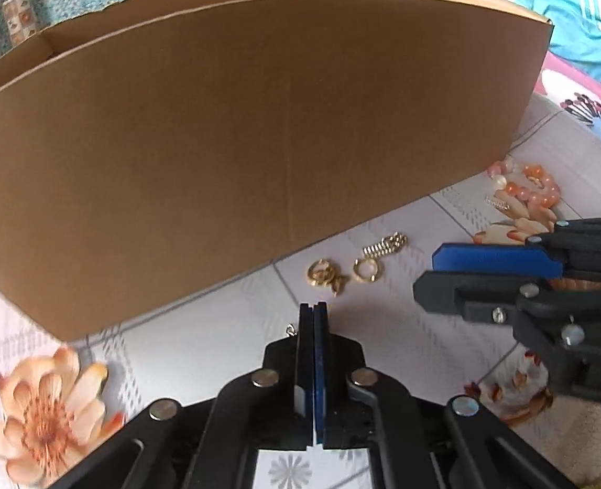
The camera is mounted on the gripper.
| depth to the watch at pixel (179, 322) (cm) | watch not visible |
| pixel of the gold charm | (325, 275) |
